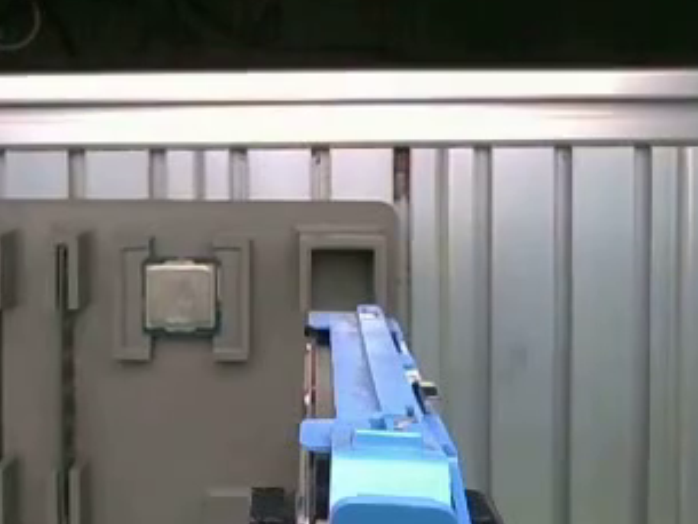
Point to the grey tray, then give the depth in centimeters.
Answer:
[24, 394], 44.1 centimeters

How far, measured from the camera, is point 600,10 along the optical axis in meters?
1.27

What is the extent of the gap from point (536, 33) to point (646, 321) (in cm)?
88.7

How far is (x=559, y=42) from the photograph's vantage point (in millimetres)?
1270

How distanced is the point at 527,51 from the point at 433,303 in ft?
2.95

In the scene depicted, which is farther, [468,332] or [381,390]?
[468,332]

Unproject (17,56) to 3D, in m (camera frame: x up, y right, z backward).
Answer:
(0.290, -0.467, -1.237)

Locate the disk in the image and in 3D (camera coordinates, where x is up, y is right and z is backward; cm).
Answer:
(367,385), at (-2.5, 0.4, -19.1)

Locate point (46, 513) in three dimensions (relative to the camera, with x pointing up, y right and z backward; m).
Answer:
(-0.117, -0.141, -0.428)

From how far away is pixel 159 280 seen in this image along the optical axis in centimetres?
42.6

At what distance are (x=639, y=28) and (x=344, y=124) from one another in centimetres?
96.6

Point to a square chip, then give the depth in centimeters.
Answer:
(179,296), 42.7 centimeters

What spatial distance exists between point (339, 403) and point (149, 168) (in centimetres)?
28.7

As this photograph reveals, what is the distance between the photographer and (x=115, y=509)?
17.75 inches

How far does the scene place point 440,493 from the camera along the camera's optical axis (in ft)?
0.45

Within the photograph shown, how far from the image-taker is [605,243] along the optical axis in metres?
0.46

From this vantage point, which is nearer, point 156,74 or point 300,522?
point 300,522

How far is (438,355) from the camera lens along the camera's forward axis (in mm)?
458

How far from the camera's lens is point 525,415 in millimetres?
464
